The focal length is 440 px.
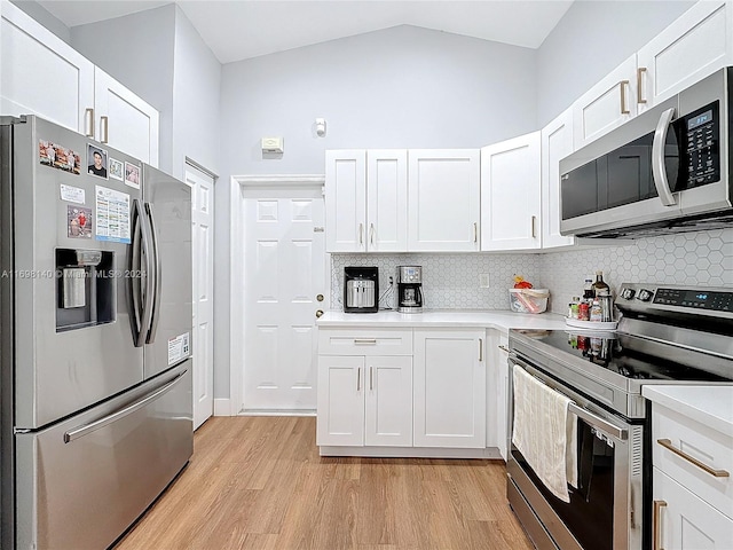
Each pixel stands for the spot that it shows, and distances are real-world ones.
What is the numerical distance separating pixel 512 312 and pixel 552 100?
160 cm

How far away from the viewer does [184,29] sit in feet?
9.47

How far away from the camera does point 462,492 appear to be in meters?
2.40

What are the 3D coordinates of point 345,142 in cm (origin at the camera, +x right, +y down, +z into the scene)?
(-17, -108, 355)

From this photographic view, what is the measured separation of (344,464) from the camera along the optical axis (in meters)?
2.75

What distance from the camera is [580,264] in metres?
2.88

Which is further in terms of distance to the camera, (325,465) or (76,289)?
(325,465)

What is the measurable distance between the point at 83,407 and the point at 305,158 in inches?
97.2

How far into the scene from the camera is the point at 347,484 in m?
2.50

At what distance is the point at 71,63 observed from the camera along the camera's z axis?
200 cm

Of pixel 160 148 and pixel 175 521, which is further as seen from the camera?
pixel 160 148

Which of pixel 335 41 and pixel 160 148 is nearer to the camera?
pixel 160 148

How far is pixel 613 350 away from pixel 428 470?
147 centimetres

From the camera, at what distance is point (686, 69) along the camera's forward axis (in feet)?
4.86

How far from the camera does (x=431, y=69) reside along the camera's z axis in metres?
3.53

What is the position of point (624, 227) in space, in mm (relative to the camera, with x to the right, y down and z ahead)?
(1054, -194, 1782)

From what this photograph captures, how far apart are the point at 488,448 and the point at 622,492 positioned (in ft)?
5.45

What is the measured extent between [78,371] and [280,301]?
2.08m

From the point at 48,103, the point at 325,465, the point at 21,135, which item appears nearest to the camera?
the point at 21,135

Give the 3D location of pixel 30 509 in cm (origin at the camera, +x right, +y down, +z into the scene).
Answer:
(-112, 78, 146)

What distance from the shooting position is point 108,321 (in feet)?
6.02

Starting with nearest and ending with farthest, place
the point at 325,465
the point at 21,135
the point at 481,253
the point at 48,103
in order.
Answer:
the point at 21,135 < the point at 48,103 < the point at 325,465 < the point at 481,253

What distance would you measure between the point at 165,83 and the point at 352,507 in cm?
272
